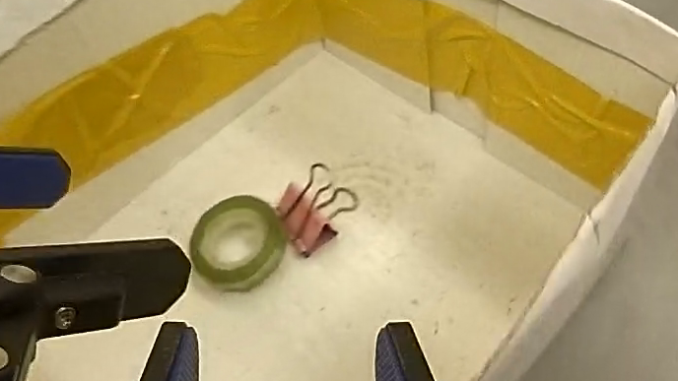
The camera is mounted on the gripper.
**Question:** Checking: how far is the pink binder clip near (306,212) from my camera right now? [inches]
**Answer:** Roughly 11.6 inches from the viewpoint.

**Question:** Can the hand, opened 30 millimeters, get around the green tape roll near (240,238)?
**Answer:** no

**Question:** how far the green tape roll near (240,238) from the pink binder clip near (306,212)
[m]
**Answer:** Around 0.035 meters, point to point.

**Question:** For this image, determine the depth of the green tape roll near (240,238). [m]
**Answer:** The camera is 0.298 meters from the green tape roll near (240,238).

